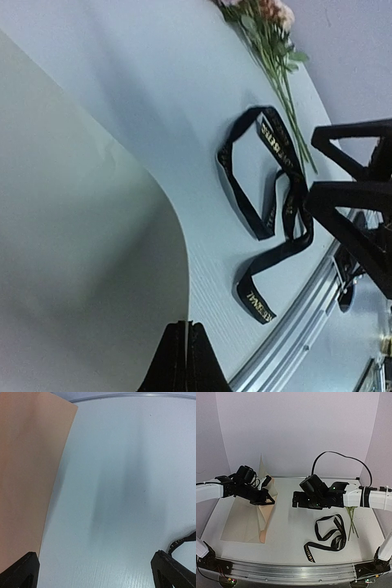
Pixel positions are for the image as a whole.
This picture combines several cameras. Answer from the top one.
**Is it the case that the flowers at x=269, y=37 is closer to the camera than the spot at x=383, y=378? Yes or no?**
yes

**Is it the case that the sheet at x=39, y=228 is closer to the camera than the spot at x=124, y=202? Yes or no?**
yes

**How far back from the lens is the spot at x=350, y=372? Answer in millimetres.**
approx. 526 mm

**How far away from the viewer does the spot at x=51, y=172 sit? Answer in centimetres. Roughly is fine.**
approx. 21 cm

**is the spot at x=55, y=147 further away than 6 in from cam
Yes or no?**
yes

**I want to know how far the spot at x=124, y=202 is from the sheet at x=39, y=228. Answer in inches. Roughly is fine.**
approx. 3 in

